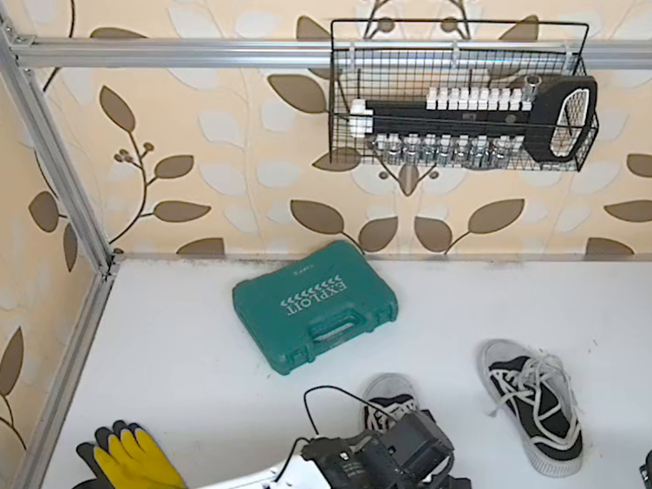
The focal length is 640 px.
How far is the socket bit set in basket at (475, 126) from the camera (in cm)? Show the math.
Physical span ~ 10.7 cm
Edges: (475, 87), (475, 164)
Apparent span = 164 - 87 = 77 px
Depth = focal length * physical span / apparent span = 640 * 10.7 / 77 = 88.9 cm
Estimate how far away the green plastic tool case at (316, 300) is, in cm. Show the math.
Physical span ~ 24.8 cm
Edges: (255, 331), (378, 270)
Apparent span = sqrt((378 - 255)**2 + (331 - 270)**2) = 137 px
Depth = focal length * physical span / apparent span = 640 * 24.8 / 137 = 115.9 cm
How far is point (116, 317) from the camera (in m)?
1.168
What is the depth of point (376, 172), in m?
1.116
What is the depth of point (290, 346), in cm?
104.6
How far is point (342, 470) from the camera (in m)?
0.592
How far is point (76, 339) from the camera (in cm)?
117.5
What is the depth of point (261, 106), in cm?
101.8
